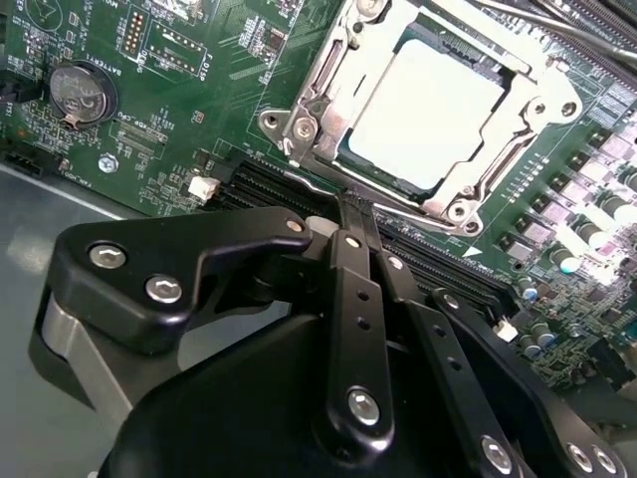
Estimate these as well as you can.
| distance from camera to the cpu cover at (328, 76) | 13.4 cm |
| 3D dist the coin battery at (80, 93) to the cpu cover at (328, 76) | 9.0 cm |
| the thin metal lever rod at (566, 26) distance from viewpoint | 12.7 cm |
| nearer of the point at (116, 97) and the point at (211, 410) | the point at (211, 410) |
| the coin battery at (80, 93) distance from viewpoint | 14.1 cm |
